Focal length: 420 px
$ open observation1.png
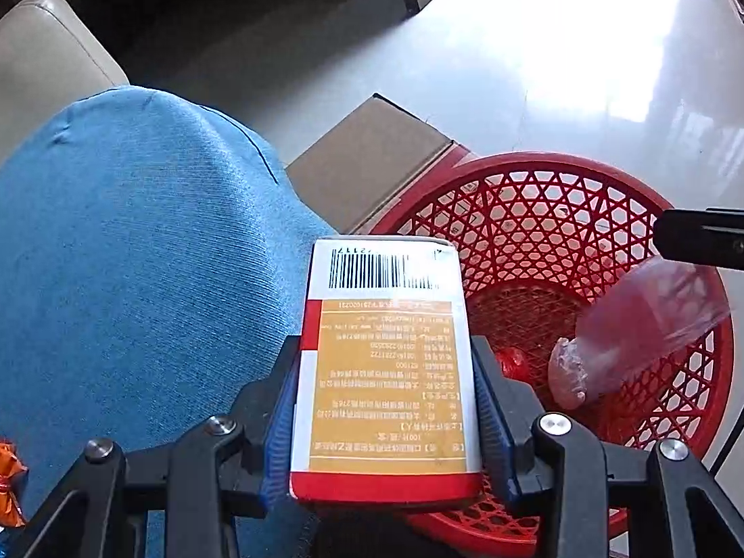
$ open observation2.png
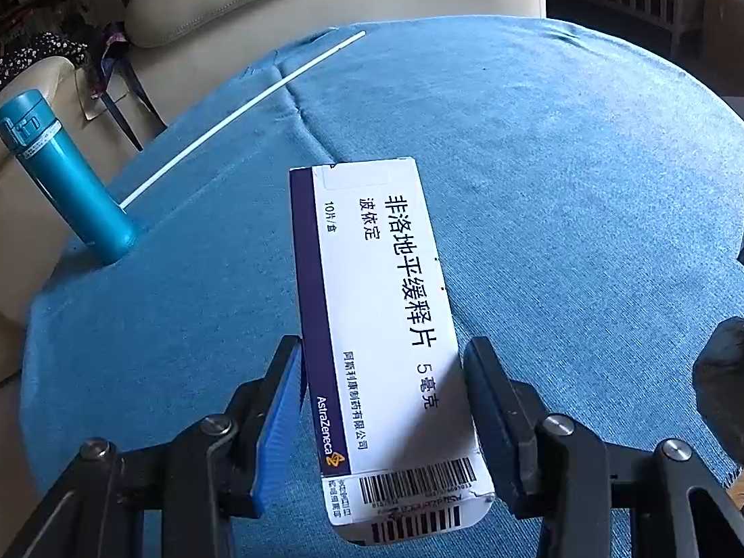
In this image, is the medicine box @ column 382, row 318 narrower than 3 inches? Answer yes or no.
Yes.
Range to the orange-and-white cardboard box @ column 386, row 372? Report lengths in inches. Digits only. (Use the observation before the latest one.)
4.0
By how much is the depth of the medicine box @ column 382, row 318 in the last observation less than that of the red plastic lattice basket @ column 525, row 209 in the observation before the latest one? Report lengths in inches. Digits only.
6.7
